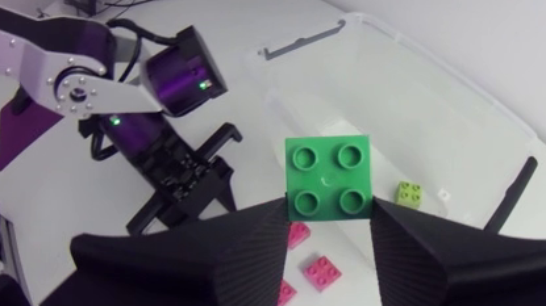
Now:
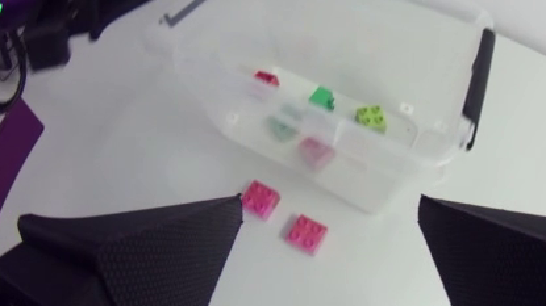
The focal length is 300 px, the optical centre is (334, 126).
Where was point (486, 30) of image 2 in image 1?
[531, 158]
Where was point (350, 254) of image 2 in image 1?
[352, 303]
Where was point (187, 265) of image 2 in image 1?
on the gripper
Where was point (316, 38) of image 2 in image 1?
[388, 110]
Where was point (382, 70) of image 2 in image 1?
[434, 157]
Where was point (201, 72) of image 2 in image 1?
[288, 120]
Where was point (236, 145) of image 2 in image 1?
hidden
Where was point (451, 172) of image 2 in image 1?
hidden
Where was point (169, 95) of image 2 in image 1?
[240, 108]
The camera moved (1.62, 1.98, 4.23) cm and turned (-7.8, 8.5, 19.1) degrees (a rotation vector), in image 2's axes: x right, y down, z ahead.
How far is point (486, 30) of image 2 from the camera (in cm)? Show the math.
Same point in image 1: (531, 158)
Lens distortion: too large to triangulate
Depth ≈ 21.6 cm
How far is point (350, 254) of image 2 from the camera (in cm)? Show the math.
Same point in image 1: (352, 303)
Lens distortion: too large to triangulate
Depth ≈ 29.2 cm
